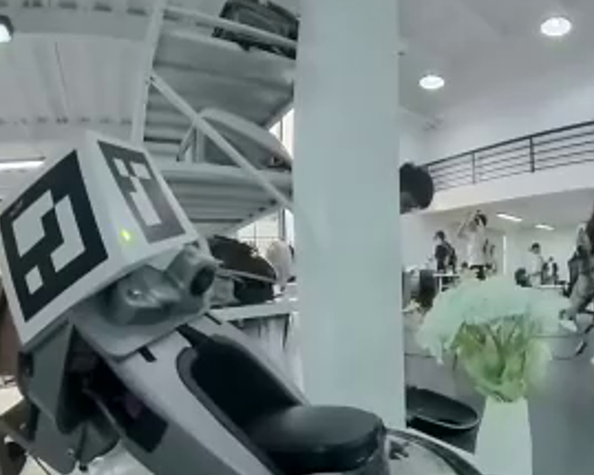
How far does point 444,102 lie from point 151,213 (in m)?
8.474

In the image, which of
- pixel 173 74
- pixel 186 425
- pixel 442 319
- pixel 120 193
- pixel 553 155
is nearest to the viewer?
pixel 186 425

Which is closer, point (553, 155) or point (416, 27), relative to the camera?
point (553, 155)

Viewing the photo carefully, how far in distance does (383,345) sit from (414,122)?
7.873m

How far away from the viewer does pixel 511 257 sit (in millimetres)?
5747

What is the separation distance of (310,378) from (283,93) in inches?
45.81

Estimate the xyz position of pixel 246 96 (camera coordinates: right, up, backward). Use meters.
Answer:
(-0.233, 0.601, -1.486)

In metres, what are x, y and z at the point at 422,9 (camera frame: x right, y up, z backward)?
(1.975, 4.312, -5.531)

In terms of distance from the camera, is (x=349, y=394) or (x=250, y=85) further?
(x=250, y=85)

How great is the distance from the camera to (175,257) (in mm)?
182

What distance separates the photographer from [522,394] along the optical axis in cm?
27.2

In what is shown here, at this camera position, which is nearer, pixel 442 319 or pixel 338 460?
pixel 338 460

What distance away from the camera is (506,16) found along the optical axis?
510.2cm

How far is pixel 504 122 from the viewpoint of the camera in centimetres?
610.9

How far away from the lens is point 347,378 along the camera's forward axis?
89.0cm

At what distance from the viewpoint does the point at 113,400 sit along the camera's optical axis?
13.1 cm

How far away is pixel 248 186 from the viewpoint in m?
1.302

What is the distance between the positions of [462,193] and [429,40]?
131.09 inches

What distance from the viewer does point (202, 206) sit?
1.615 m

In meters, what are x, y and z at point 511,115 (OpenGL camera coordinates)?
(4.211, 2.769, -5.999)

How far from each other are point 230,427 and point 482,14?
7449mm

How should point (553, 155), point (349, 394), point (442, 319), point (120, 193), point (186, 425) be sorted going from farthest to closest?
point (553, 155)
point (349, 394)
point (442, 319)
point (120, 193)
point (186, 425)

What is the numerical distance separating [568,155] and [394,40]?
6.149 m
